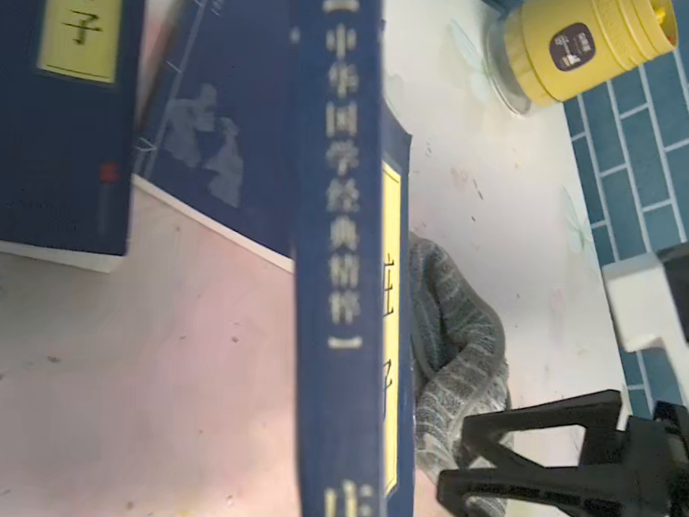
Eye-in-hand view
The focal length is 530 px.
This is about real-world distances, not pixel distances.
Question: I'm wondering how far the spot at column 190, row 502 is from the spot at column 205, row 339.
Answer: It's about 75 millimeters.

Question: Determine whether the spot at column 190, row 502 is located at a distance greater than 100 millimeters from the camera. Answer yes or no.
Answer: Yes

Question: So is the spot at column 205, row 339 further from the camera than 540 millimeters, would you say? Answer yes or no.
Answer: No

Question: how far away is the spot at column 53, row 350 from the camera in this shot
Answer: The spot at column 53, row 350 sits about 225 millimeters away.

